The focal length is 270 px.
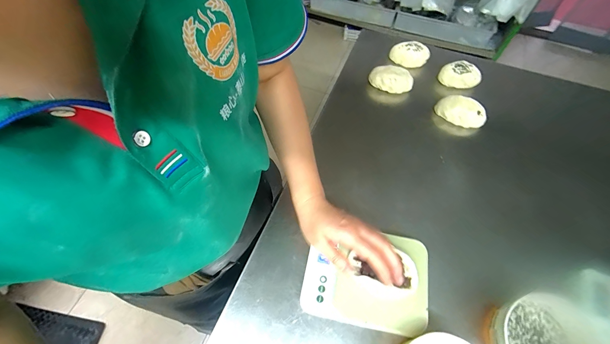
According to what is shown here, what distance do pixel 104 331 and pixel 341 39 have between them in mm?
2187

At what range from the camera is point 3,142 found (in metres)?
0.139

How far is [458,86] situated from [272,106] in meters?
0.505

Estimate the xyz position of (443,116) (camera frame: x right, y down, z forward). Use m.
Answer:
(0.314, -0.126, 0.621)

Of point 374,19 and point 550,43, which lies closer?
point 374,19

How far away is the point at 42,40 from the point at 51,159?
0.063 meters

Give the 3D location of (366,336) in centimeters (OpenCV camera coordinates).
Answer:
(9.6, 25.5, 42.7)

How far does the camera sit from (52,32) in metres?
0.147

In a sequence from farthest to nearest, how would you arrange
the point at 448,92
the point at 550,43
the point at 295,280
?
the point at 550,43 > the point at 448,92 > the point at 295,280

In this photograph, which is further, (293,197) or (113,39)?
(293,197)

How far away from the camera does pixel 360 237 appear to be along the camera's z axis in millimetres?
350

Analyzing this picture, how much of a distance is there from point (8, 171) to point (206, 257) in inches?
8.47

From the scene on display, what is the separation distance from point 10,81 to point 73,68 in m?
0.029

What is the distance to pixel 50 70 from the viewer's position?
6.06 inches

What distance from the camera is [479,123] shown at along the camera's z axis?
0.593 m

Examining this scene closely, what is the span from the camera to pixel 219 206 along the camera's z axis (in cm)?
28.2

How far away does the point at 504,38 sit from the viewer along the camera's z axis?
1.728 metres

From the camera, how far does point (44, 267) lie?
190mm

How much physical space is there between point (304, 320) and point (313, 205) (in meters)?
0.199

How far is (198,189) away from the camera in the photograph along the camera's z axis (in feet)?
0.777

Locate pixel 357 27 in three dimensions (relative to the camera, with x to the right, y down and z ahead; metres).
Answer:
(0.372, -1.024, 1.942)

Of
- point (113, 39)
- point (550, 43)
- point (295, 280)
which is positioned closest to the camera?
point (113, 39)

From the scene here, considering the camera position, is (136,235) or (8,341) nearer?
(136,235)
